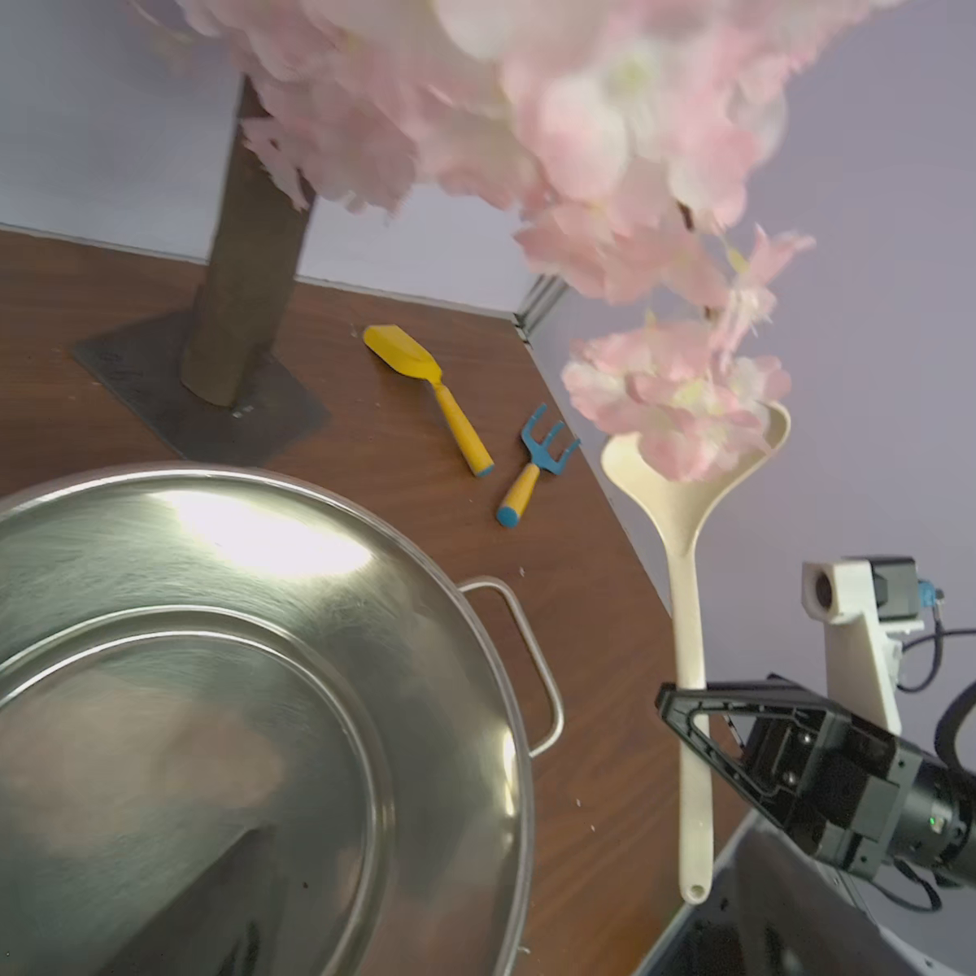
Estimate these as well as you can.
Prompt: Looking at the gripper, is the spoon at column 686, row 510 off to its left or its right? Return JSON.
Response: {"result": "right"}

Prompt: Along the approach axis only, how far from the fingertips to the spoon at column 686, row 510, in centimeters? Return JSON.
Response: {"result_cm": 22.1}

